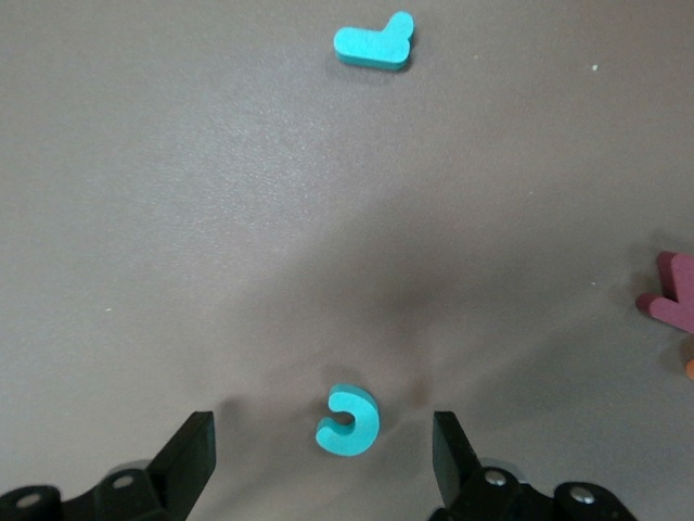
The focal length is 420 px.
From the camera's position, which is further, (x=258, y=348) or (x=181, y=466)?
(x=258, y=348)

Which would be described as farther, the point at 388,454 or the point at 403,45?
the point at 388,454

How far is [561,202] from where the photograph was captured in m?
0.149

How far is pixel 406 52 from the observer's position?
0.138m

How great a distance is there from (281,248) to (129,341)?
6.9cm

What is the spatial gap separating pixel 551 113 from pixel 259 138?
0.103m

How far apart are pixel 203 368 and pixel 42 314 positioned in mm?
65

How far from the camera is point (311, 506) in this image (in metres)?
0.163

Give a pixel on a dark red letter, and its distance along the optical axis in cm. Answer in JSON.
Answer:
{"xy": [677, 299], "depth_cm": 14.5}

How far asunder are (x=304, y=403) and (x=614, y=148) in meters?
0.145

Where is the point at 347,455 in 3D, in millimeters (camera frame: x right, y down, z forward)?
(-1, 73, 160)

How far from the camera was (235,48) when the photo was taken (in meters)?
0.146

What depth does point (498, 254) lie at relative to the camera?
0.496ft

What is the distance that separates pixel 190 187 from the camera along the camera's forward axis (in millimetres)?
152

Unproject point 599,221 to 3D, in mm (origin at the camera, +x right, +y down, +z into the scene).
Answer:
(89, -15, 149)

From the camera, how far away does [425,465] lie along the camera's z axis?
6.30 inches

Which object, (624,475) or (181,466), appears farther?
(624,475)

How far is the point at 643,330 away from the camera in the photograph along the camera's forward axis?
0.501 feet
